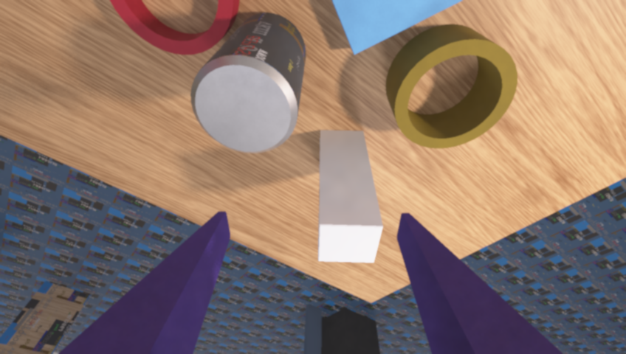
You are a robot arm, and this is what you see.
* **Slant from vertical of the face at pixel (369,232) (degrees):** 90
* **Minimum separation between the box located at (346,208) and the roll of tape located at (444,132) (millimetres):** 39
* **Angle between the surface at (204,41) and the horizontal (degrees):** 0
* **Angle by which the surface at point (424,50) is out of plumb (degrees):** 0
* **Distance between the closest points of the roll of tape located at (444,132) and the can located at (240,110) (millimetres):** 80
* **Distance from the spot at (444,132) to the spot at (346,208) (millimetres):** 131
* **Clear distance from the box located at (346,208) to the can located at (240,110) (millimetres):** 63
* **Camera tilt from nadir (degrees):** 40
